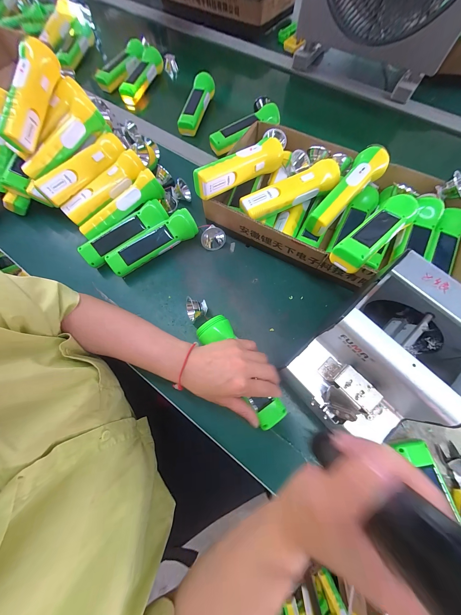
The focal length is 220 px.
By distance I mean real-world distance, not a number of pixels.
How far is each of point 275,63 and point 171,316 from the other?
0.876 metres

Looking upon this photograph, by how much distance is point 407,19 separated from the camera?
48.7 centimetres

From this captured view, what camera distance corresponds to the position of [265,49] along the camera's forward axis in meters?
0.665

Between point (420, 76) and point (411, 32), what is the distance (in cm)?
9.2

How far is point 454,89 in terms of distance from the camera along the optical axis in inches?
21.81

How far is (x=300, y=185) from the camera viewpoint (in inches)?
13.70

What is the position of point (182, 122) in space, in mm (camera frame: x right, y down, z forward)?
(-113, -431, 512)

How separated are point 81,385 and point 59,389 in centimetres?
2.1

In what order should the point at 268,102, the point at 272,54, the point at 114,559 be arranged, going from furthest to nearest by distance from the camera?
the point at 272,54 > the point at 268,102 > the point at 114,559

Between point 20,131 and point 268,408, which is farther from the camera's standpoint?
point 20,131

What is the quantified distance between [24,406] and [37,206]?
444 mm

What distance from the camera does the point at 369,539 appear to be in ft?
0.392

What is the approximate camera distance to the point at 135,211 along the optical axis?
0.393 meters

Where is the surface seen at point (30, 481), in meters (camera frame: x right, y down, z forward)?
(-0.154, 0.134, 0.168)

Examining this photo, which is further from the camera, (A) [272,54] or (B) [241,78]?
(B) [241,78]

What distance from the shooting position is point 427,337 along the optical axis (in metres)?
0.254

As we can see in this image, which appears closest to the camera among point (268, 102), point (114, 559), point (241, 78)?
point (114, 559)

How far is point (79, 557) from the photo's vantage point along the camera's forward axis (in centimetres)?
16.8

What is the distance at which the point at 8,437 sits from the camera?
0.164 m

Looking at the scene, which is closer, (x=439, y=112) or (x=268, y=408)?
(x=268, y=408)

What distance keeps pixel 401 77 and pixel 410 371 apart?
30.26 inches

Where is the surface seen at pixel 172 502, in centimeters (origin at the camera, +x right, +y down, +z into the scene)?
(-8.2, 27.4, 30.8)

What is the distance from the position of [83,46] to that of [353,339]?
106.0 centimetres
